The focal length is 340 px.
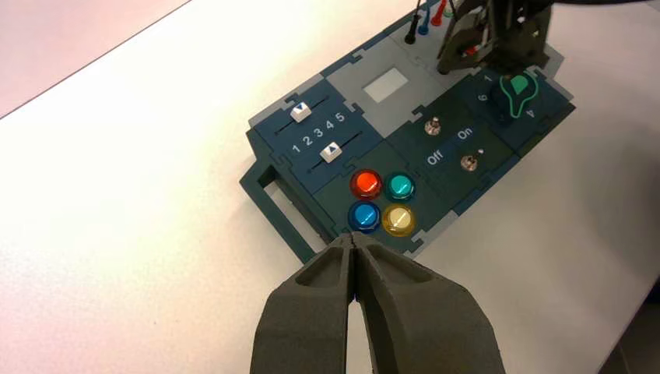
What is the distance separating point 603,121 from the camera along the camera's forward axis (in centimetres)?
46.9

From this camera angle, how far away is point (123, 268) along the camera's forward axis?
1.249 ft

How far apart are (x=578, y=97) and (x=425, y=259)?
0.34m

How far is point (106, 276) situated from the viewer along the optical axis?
14.86 inches

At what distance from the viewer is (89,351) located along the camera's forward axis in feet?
1.16

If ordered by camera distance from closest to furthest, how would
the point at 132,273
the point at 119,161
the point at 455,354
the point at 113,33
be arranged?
the point at 455,354 < the point at 132,273 < the point at 119,161 < the point at 113,33

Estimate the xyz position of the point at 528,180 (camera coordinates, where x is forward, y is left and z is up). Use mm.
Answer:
(437, -260, 11)

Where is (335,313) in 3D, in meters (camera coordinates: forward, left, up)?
(0.076, -0.001, -0.028)

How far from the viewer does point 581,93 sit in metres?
0.48

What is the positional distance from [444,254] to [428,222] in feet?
0.31

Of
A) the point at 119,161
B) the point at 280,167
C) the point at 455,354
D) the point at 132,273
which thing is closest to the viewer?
the point at 455,354

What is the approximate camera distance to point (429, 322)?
7.2cm

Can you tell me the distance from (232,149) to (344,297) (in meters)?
0.38

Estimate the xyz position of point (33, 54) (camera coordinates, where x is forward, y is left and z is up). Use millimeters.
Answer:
(444, 394, 179)

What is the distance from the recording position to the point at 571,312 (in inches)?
15.28

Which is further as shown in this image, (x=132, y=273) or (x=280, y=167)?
(x=132, y=273)

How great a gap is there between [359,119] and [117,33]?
0.38 m

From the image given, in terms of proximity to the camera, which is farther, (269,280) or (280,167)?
(269,280)

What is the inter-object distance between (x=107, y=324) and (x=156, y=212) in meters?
0.13

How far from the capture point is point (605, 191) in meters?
0.44

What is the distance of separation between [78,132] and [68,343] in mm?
254

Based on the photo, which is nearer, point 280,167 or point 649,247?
point 280,167

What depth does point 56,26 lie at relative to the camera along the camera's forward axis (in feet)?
1.51
